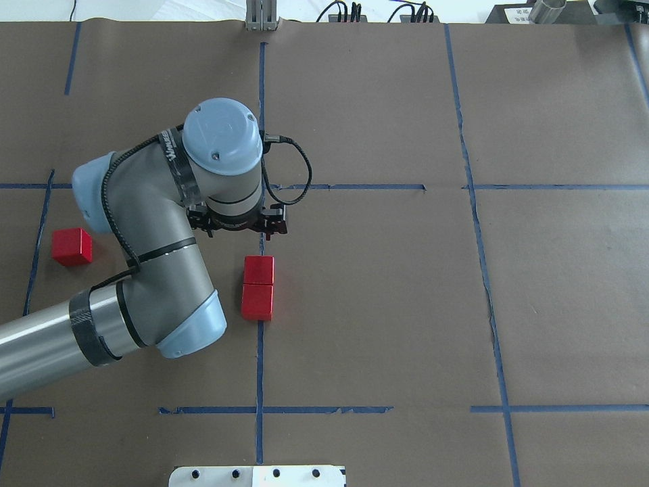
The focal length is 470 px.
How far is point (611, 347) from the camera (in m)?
0.79
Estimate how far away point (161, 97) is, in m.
0.97
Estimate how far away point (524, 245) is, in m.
0.86
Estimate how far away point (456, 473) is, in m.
0.73
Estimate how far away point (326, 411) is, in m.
0.76
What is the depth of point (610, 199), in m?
0.89
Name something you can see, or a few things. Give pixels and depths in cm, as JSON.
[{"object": "aluminium profile post", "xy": [261, 15], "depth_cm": 99.3}]
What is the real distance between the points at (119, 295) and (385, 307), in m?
0.50
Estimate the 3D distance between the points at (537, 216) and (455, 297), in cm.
23.4
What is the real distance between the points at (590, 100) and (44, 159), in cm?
110.8
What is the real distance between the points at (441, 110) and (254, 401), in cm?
67.8
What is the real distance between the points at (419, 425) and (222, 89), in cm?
73.1
